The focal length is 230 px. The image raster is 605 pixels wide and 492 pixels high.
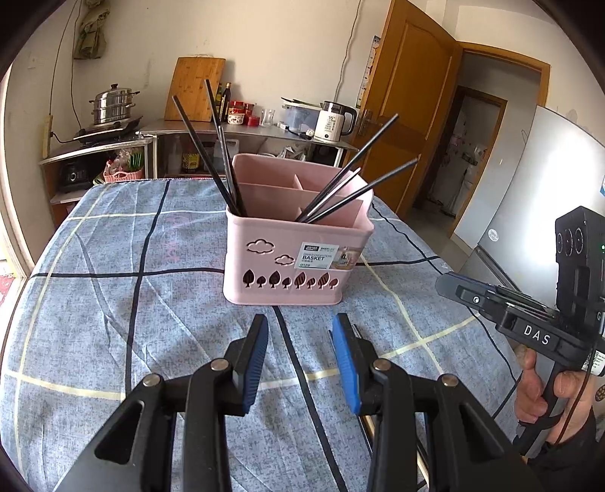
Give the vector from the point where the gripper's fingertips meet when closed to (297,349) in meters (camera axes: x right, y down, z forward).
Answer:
(-0.001, 0.054, 0.091)

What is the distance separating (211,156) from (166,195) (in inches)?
41.97

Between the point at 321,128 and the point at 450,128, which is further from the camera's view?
the point at 450,128

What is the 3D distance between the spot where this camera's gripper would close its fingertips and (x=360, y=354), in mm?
51

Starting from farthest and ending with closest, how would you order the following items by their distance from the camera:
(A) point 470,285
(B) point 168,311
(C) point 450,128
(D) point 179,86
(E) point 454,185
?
(E) point 454,185 → (C) point 450,128 → (D) point 179,86 → (B) point 168,311 → (A) point 470,285

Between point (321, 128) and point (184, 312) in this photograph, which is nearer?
point (184, 312)

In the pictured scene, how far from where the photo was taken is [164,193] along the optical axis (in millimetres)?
400

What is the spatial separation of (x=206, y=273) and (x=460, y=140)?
3.986 metres

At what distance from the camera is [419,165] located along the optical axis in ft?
5.180

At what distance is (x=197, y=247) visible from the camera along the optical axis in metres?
0.299

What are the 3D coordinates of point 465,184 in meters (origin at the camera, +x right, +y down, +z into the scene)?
(2.833, -1.295, 3.056)

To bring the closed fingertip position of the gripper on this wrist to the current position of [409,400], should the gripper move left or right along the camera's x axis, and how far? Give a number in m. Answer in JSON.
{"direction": "right", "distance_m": 0.035}

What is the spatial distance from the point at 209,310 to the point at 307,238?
12.8 centimetres

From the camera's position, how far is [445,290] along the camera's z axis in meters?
0.159

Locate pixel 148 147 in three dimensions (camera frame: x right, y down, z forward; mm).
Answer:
(-707, -531, 827)

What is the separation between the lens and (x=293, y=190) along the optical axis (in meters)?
0.230

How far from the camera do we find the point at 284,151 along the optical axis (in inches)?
53.70

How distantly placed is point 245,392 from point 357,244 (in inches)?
7.47

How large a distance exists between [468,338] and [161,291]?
1.412 ft

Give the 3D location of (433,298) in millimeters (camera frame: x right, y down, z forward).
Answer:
(216, 61, 327)

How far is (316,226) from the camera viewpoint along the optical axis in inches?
8.11

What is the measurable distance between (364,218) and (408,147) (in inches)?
62.85

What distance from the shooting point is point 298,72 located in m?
1.171

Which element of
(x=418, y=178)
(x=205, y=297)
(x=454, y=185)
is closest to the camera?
(x=205, y=297)

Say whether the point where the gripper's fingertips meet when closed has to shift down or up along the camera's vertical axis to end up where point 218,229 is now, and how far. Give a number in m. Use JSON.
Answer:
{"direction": "up", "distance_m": 0.082}

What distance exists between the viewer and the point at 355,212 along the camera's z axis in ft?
0.833

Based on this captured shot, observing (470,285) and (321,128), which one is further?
(321,128)
